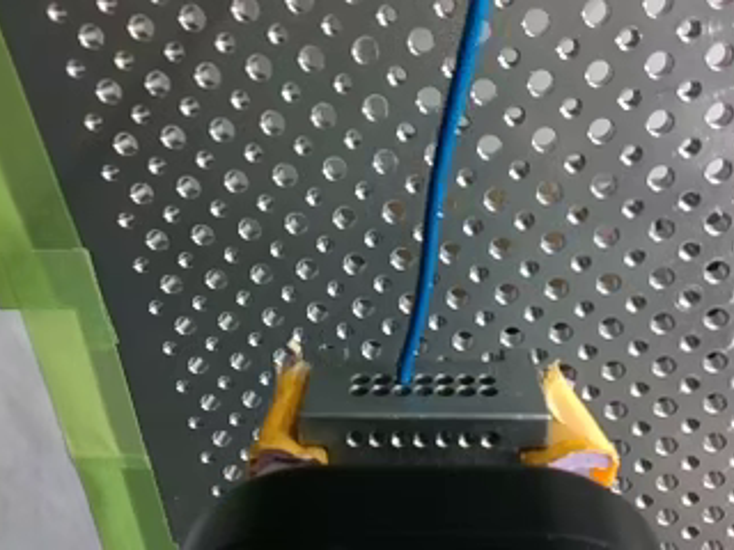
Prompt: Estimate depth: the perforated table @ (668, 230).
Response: Somewhere near 26 cm.

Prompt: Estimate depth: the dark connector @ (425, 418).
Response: Somewhere near 11 cm.

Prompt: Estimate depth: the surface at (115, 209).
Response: Somewhere near 29 cm.

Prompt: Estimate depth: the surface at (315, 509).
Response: Somewhere near 8 cm.

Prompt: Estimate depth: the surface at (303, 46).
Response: Somewhere near 25 cm.

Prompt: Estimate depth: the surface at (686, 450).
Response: Somewhere near 29 cm.

